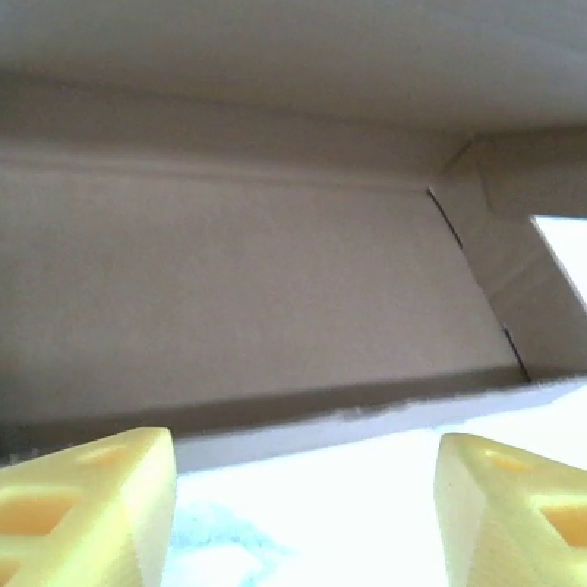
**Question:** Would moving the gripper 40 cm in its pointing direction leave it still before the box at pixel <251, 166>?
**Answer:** No

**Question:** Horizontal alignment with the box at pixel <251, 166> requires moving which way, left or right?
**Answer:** left

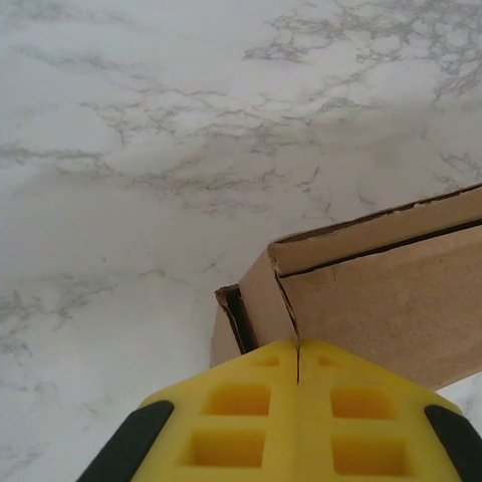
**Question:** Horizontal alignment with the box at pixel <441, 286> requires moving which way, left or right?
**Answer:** right

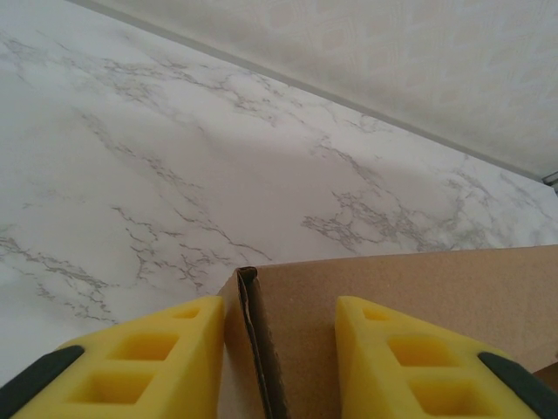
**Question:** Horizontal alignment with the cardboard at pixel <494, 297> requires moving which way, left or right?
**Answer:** right

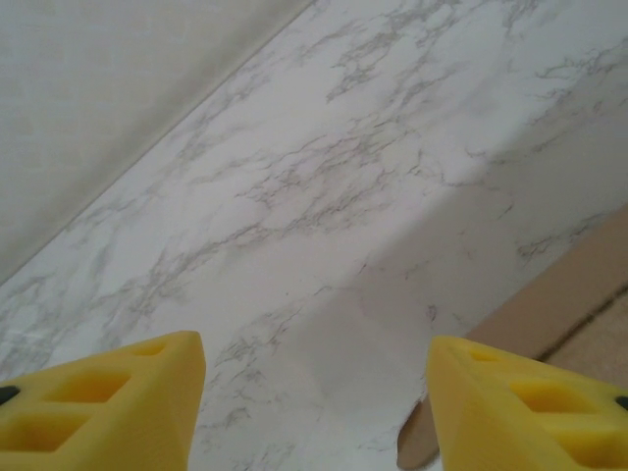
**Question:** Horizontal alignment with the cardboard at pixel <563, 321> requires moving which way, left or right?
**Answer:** right

